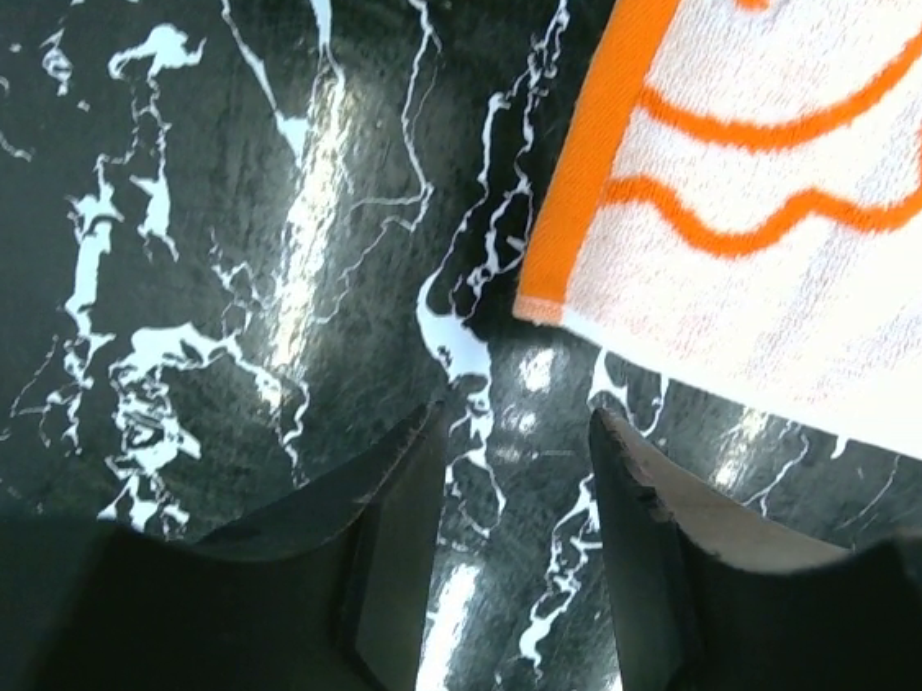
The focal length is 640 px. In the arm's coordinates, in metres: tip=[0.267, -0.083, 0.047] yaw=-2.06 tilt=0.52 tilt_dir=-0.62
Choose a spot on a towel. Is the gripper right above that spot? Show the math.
Towel: pixel (795, 212)
Spot straight below the gripper: (509, 362)
Gap right in the image ≈ 0.078 m
Gap up in the image ≈ 0.045 m
Image right, in the arm's axes = (cos(yaw), sin(yaw)) = (cos(-2.06), sin(-2.06)) = (-0.470, -0.883)
Image up, in the arm's axes = (-sin(yaw), cos(yaw)) = (0.883, -0.470)
Move = gap right × image right + gap up × image up = 0.078 × (-0.470, -0.883) + 0.045 × (0.883, -0.470) = (0.003, -0.090) m
Target = tip + move = (0.267, -0.083) + (0.003, -0.090) = (0.270, -0.173) m
Length of the move = √(0.003² + (-0.090)²) = 0.090 m
Lined up (within 0.02 m)? 0.090 ≥ 0.02, so no
